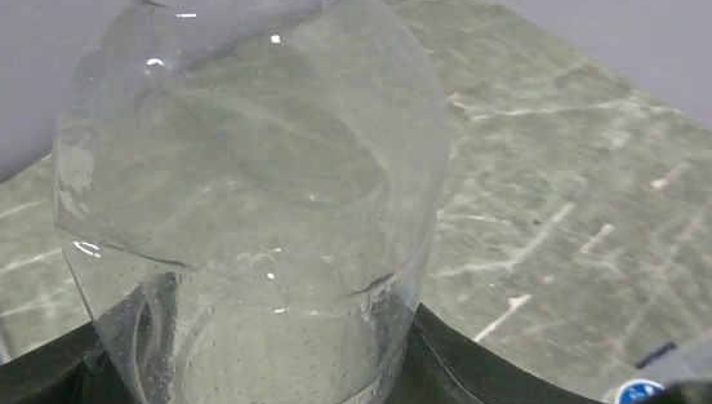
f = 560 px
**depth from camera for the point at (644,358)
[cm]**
49.6 centimeters.

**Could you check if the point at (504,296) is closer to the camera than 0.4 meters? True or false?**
False.

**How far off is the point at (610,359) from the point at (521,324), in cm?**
7.6 centimeters.

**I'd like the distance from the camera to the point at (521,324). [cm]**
51.8 centimeters.

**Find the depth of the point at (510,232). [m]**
0.569 meters.

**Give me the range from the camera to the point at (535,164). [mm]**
611 millimeters.

